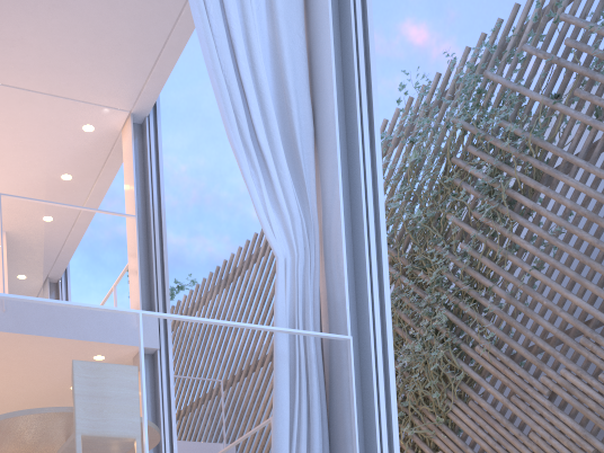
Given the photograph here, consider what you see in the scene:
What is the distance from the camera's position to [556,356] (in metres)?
4.60

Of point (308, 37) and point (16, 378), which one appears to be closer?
point (308, 37)

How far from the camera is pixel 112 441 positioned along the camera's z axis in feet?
8.61

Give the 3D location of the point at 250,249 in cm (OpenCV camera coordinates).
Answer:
(-37, 15, 733)

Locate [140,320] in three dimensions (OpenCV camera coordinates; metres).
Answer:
(-0.43, 0.22, 2.60)

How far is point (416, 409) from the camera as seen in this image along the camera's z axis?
5.23 m

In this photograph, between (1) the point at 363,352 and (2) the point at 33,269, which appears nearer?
(1) the point at 363,352

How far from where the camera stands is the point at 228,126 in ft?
10.4

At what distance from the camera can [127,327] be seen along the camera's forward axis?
4.67m

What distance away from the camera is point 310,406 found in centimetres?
289

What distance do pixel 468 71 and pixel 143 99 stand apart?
5.71 ft

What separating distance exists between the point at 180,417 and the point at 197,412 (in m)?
0.30

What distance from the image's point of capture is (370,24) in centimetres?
345

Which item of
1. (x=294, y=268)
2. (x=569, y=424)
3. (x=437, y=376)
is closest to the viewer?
(x=294, y=268)

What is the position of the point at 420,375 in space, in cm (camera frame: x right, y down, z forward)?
(67, 77, 537)

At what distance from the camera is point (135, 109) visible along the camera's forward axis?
5.19 meters

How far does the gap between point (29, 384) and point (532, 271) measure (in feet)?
8.49

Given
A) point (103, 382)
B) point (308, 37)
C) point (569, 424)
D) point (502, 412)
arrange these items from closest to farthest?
point (103, 382), point (308, 37), point (569, 424), point (502, 412)

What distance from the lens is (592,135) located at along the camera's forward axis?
4897 millimetres

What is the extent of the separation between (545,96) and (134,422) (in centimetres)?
320

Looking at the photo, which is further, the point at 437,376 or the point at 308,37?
the point at 437,376

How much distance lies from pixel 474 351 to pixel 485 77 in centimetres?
134

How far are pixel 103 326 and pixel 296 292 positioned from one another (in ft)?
6.03
